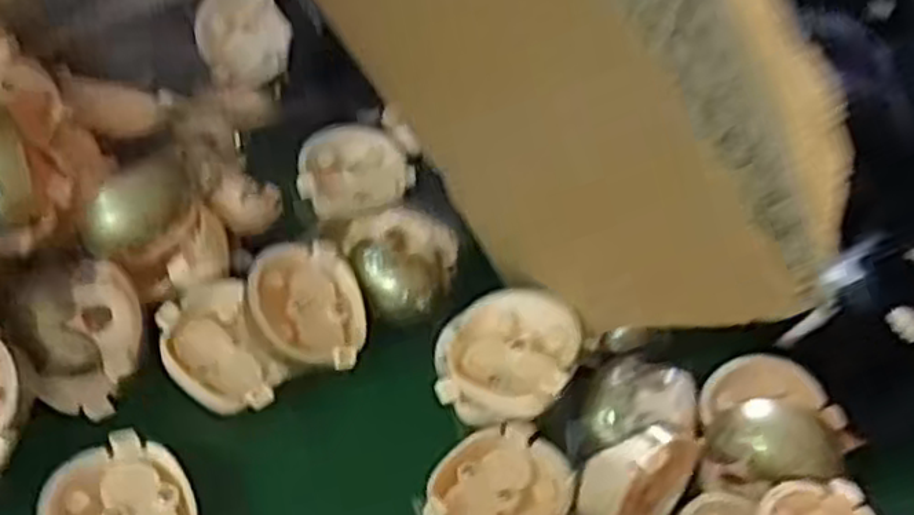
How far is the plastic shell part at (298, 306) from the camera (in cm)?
35.0
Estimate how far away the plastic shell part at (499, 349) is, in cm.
34.5
